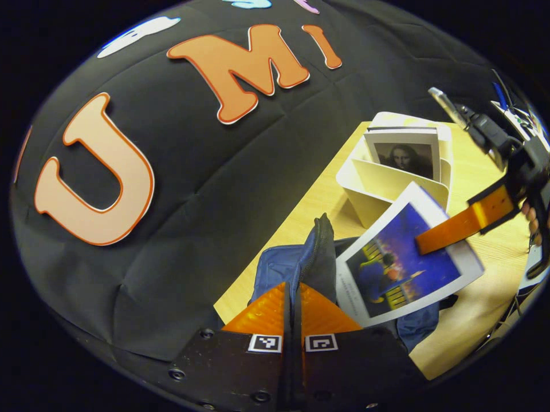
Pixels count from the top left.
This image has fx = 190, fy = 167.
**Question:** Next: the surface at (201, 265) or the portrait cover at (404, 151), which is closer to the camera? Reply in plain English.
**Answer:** The portrait cover at (404, 151) is in front.

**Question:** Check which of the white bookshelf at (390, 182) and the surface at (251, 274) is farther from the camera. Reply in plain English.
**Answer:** The farther one is the surface at (251, 274).

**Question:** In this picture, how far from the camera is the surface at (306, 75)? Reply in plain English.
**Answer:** 43.8 centimetres or so.

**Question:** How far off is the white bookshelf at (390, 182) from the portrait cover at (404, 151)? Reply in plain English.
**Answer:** It's about 9.5 centimetres.

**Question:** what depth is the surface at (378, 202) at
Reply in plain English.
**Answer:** 30.4 centimetres from the camera.

